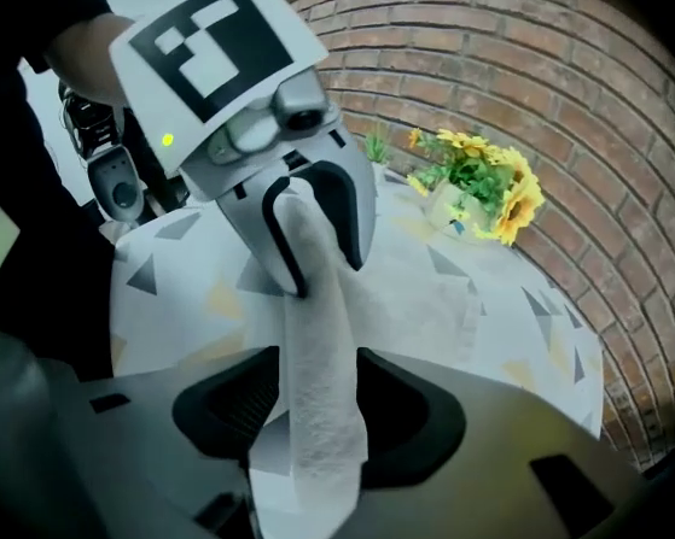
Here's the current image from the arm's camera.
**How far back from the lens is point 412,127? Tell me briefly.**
It's roughly 13.2 in from the lens.

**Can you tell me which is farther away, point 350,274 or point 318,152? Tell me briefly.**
Point 350,274 lies farther out.

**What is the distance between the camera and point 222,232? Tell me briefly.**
Looks like 8.9 in.

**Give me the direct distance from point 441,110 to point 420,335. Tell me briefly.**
The distance is about 16.6 in.

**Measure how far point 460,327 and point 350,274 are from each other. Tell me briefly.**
roughly 5.5 in

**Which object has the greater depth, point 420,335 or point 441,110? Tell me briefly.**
Probably point 441,110.

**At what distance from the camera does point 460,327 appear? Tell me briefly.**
Around 7.2 in.

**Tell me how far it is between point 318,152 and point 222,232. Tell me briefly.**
Looks like 7.7 in.

